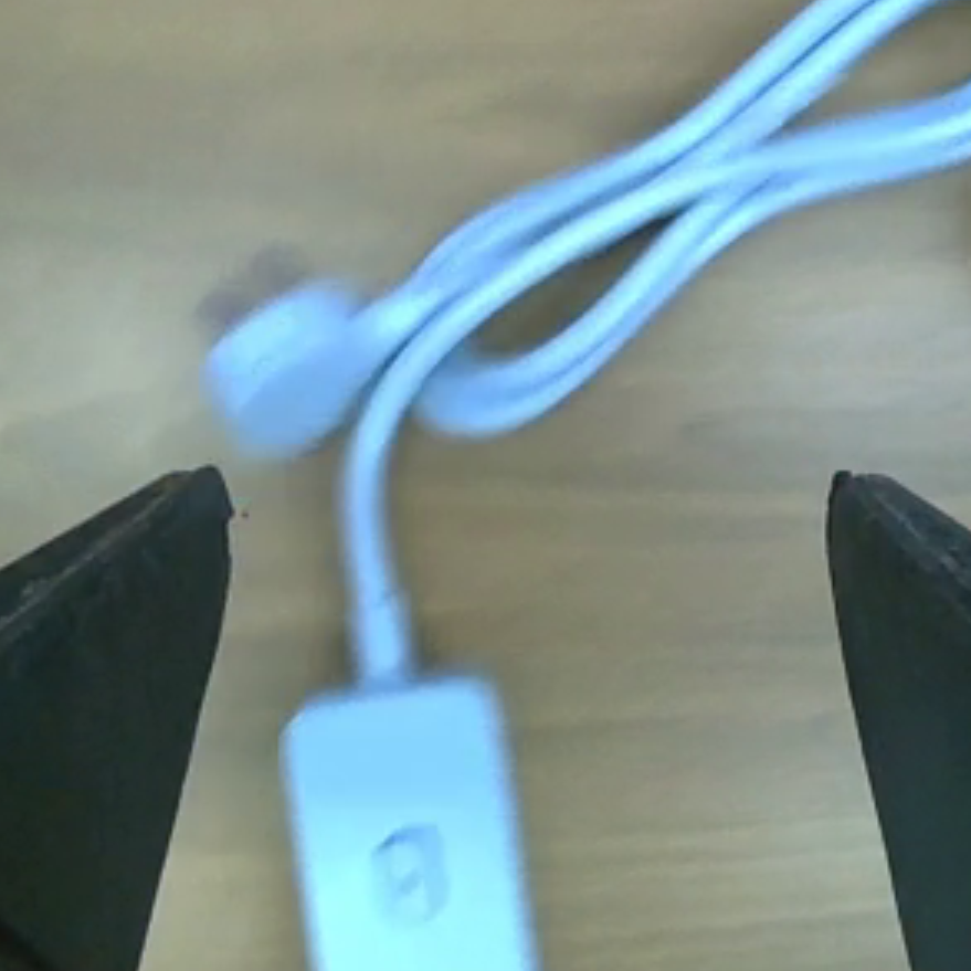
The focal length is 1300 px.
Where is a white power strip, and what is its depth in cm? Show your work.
Location: (412, 952)
Opposite edges: (307, 930), (524, 901)
Span in pixels = sqrt((524 - 307)**2 + (930 - 901)**2) = 219 px
Physical span ~ 4.4 cm
Depth = focal length * physical span / span in pixels = 1300 * 4.4 / 219 = 26.1 cm
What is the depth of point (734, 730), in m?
0.300
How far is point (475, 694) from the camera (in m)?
0.266
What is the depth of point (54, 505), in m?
0.283
